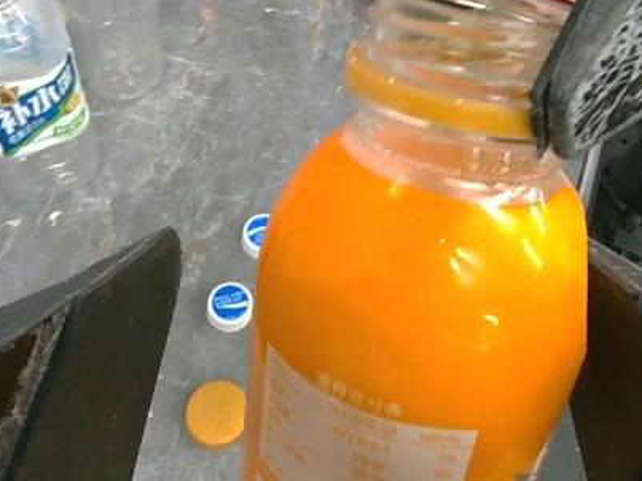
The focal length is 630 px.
If the photo is flipped horizontally, on which side of the orange-liquid bottle located at 419,325 would the cap located at 228,305 appear: right or left?

Right.

Shifting the cap located at 228,305 which way, left or right in the camera view, would widen the horizontal gap between it and the orange-liquid bottle located at 419,325?

Left.

